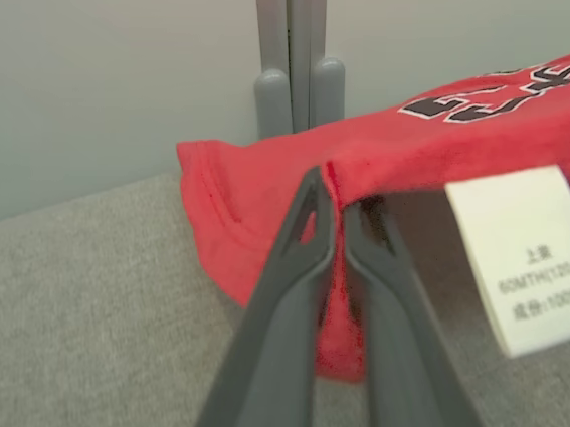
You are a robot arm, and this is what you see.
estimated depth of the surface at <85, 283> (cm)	19.0
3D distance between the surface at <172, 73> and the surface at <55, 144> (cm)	13.8
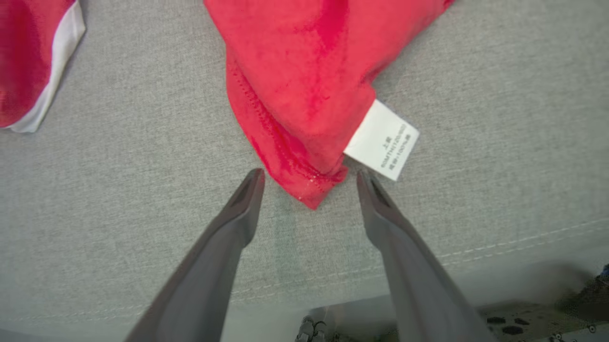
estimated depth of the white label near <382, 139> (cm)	10.3
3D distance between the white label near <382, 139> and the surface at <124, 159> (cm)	15.3
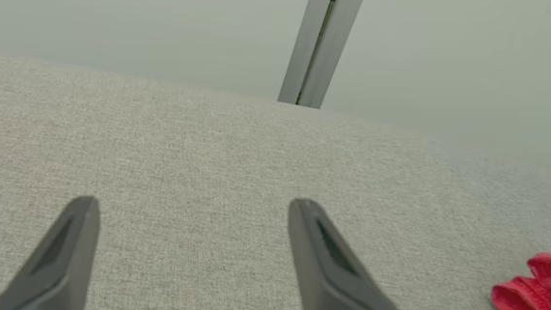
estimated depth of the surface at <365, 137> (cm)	45.8
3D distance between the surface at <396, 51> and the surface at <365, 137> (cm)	38.7
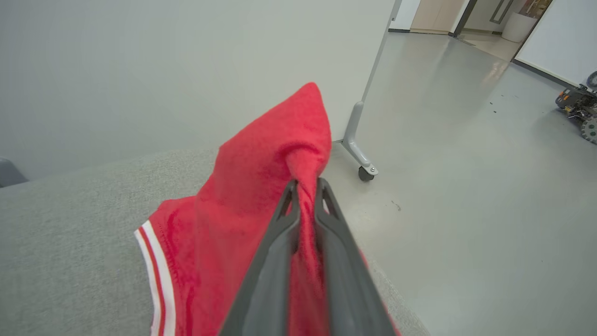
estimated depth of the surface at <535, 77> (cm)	234.0
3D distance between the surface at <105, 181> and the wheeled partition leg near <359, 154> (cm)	76.0
